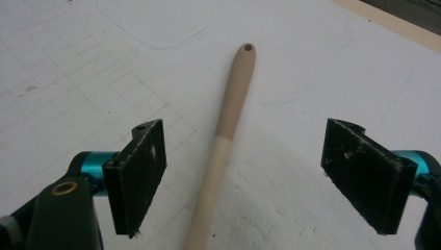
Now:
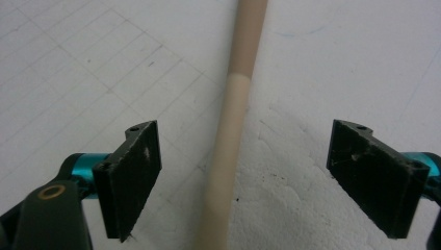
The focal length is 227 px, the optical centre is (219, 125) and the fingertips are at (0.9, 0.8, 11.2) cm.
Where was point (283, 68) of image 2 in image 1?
[259, 130]
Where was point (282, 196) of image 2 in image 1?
[249, 235]
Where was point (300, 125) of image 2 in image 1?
[268, 178]
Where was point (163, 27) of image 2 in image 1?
[169, 90]
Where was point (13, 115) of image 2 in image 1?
[45, 152]
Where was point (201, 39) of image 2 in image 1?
[197, 102]
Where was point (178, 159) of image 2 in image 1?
[170, 200]
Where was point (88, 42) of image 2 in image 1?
[110, 97]
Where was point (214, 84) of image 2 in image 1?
[204, 140]
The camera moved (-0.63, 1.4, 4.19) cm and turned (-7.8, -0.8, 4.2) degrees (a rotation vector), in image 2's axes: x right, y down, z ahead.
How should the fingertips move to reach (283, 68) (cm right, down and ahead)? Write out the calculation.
Match in image 1: (259, 130)
Lens distortion: small
Without the rotation = (259, 130) rotated by (7.8, 0.8, -4.2) degrees = (262, 96)
Disparity in y = 96 − 68 = 28 px
Pixels from centre = 96 − 125 = -29 px
Depth = (focal length × move down − pixels from centre × move ahead) ÷ disparity = (227 × 1.4 − (-29) × 4.19) ÷ 28 = (317.8 − (-121.51)) ÷ 28 = 439.31 ÷ 28 = 15.7 cm
Right of the camera = (x − centre x) × depth ÷ focal length = (283 − 219) × 15.7 ÷ 227 = 4.4 cm
Down from the camera = (y − centre y) × depth ÷ focal length = (68 − 125) × 15.7 ÷ 227 = -3.9 cm
From the fingertips = (right, down, depth) − fingertips = (4.4, -3.9, 15.7) − (0.9, 0.8, 11.2) = (3.5, -4.7, 4.5) cm
Between the fingers? no
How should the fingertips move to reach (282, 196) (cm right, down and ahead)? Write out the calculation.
Match in image 1: (249, 235)
Lens distortion: small
Without the rotation = (249, 235) rotated by (7.8, 0.8, -4.2) degrees = (257, 197)
Disparity in x = 257 − 282 = -25 px
Pixels from centre = 257 − 219 = 38 px
Depth = (focal length × move right − pixels from centre × move ahead) ÷ disparity = (227 × (-0.63) − 38 × 4.19) ÷ (-25) = (-143.01 − 159.22) ÷ (-25) = -302.23 ÷ (-25) = 12.1 cm
Right of the camera = (x − centre x) × depth ÷ focal length = (282 − 219) × 12.1 ÷ 227 = 3.4 cm
Down from the camera = (y − centre y) × depth ÷ focal length = (196 − 125) × 12.1 ÷ 227 = 3.8 cm
From the fingertips = (right, down, depth) − fingertips = (3.4, 3.8, 12.1) − (0.9, 0.8, 11.2) = (2.5, 3.0, 0.9) cm
Between the fingers? no
